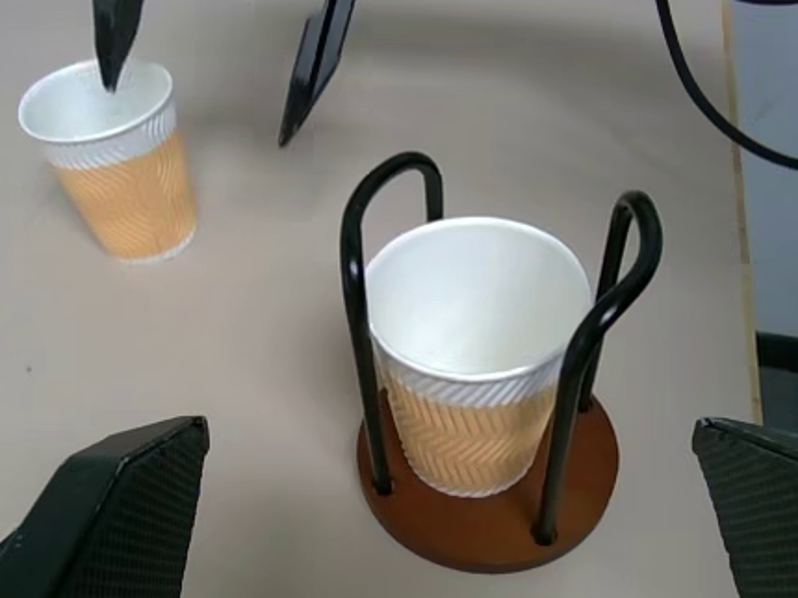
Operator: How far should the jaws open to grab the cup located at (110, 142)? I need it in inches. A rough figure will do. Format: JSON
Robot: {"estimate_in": 2}
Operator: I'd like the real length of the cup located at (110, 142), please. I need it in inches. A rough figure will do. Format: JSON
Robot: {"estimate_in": 4}
